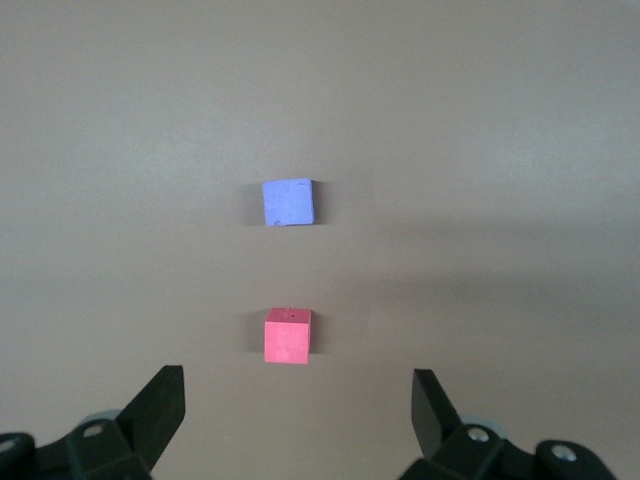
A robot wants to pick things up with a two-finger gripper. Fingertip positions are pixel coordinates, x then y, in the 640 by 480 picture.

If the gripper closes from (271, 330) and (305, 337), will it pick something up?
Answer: No

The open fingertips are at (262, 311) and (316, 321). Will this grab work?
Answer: Yes

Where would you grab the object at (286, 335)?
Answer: [[261, 331], [315, 336]]

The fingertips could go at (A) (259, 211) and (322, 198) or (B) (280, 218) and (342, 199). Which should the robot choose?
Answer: A

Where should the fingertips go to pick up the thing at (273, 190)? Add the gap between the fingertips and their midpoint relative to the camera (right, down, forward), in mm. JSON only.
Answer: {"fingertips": [[260, 203], [321, 199]], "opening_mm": 83, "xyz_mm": [-44, -58, 531]}

